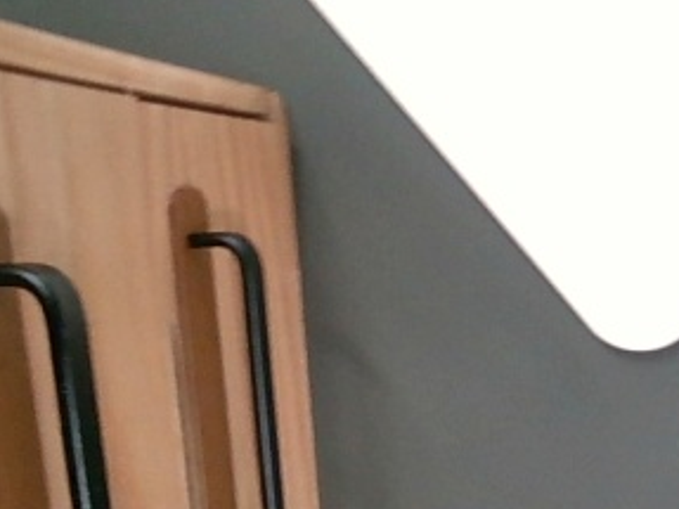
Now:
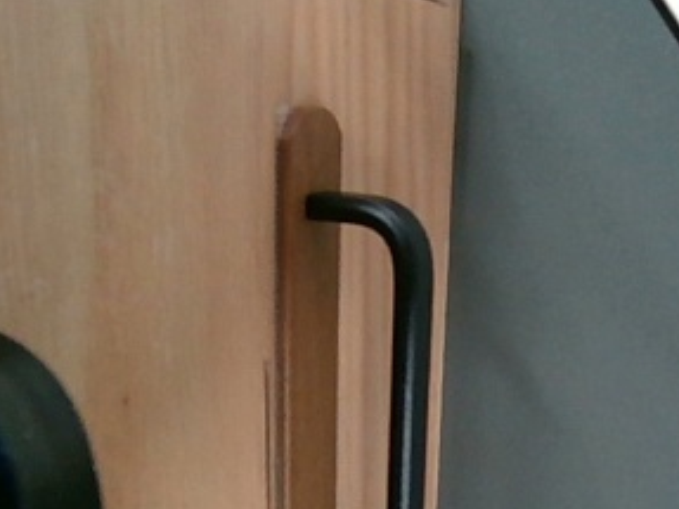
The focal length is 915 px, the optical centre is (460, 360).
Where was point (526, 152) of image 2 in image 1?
[338, 207]
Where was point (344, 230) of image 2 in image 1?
[213, 255]
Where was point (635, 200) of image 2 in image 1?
[408, 228]
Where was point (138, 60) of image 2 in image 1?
[88, 169]
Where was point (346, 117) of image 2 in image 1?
[210, 191]
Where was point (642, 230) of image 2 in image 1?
[415, 246]
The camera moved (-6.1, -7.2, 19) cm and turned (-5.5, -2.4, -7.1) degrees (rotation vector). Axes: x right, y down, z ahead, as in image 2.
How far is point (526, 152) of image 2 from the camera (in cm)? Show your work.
Same point in image 1: (338, 207)
Lens distortion: small
Corrected for the turn = (338, 207) rotated by (5.5, 2.4, 7.1) degrees = (400, 104)
Shift in x = 400 - 526 = -126 px
Pixels from centre = 400 - 460 = -60 px
Depth = (focal length · move right - pixels from centre · move ahead) / shift = (915 · (-6.1) - (-60) · 19) / (-126) = (-5581.5 - (-1140)) / (-126) = -4441.5 / (-126) = 35.2 cm
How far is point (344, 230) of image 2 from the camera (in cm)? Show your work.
Same point in image 1: (213, 255)
Lens distortion: small
Corrected for the turn = (213, 255) rotated by (5.5, 2.4, 7.1) degrees = (270, 139)
Shift in y = 139 - 230 = -91 px
Pixels from centre = 139 - 360 = -221 px
Depth = (focal length · move down - pixels from centre · move ahead) / shift = (915 · (-7.2) - (-221) · 19) / (-91) = (-6588 - (-4199)) / (-91) = -2389 / (-91) = 26.3 cm
